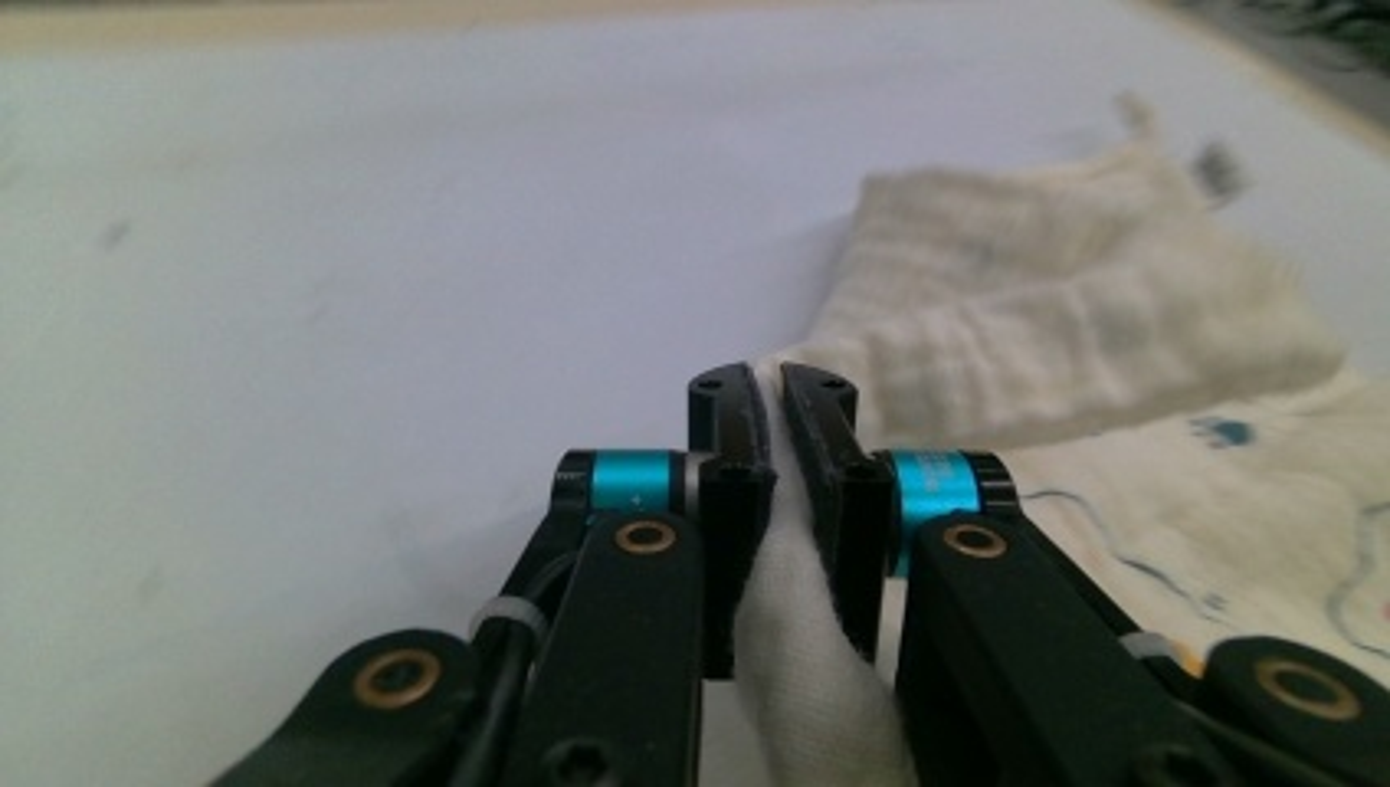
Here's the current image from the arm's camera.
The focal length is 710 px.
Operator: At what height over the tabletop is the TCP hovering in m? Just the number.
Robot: 0.050
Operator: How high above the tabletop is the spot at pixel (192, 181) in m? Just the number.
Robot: 0.000
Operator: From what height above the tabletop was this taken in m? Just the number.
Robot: 0.140
